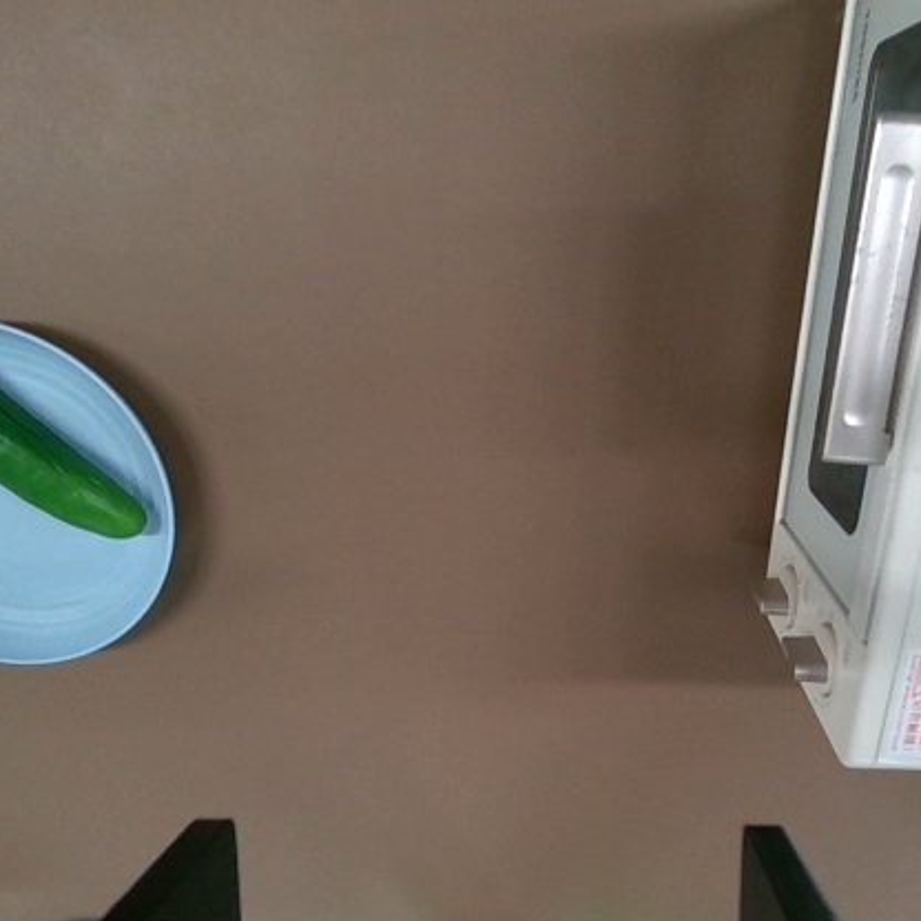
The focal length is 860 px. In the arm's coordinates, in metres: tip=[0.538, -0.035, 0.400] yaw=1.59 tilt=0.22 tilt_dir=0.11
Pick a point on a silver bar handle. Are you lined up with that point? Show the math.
Silver bar handle: pixel (906, 145)
Spot straight below the gripper: (531, 398)
Offset right in the image ≈ 0.144 m
Offset up in the image ≈ 0.128 m
Image right, in the arm's axes = (cos(yaw), sin(yaw)) = (cos(1.59), sin(1.59)) = (-0.019, 1.000)
Image up, in the arm's axes = (-sin(yaw), cos(yaw)) = (-1.000, -0.019)
Move = offset right · image right + offset up · image up = 0.144 · (-0.019, 1.000) + 0.128 · (-1.000, -0.019) = (-0.131, 0.142) m
Goal = tip + move = (0.538, -0.035) + (-0.131, 0.142) = (0.407, 0.107) m
Distance to move = √((-0.131)² + 0.142²) = 0.193 m
Lined up (within 0.02 m)? 0.193 ≥ 0.02, so no
